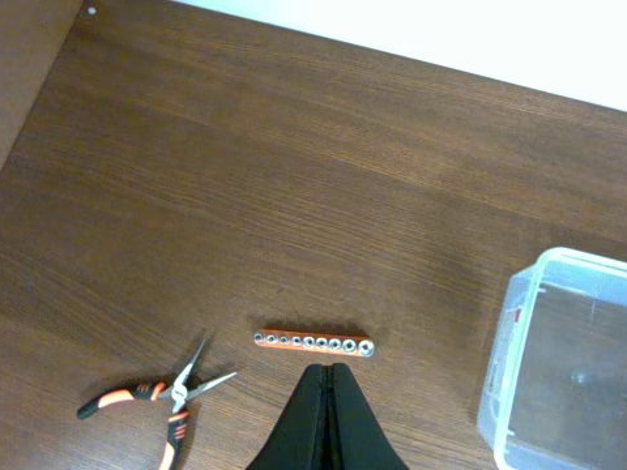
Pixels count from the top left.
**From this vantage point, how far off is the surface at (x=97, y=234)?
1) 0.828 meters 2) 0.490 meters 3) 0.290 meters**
2

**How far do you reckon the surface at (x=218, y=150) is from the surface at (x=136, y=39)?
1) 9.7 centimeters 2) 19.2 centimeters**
2

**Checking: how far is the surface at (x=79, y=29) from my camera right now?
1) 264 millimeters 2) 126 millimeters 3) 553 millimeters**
3

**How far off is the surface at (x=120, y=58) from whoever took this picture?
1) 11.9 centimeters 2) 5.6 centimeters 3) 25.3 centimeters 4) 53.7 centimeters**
4

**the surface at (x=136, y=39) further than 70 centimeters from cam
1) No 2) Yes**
1

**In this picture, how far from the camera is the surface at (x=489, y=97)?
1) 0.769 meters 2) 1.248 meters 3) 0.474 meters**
3

